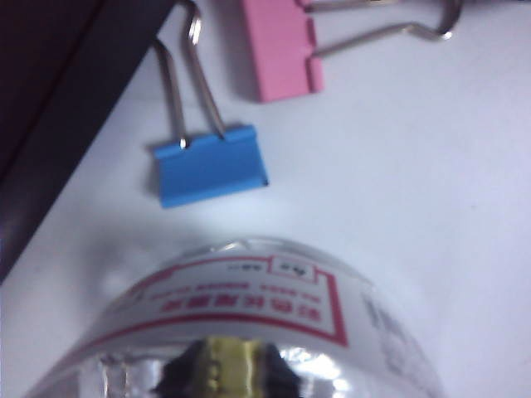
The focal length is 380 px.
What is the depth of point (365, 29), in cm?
8.2
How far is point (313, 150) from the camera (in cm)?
8.8
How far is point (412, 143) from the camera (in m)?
0.086
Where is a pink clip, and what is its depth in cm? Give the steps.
Pixel: (280, 29)
Edge pixels: (252, 51), (315, 39)
Apparent size = sqrt((315 - 252)**2 + (51 - 39)**2) = 64 px
True size ~ 1.4 cm
Distance = focal length * true size / apparent size = 380 * 1.4 / 64 = 8.3 cm
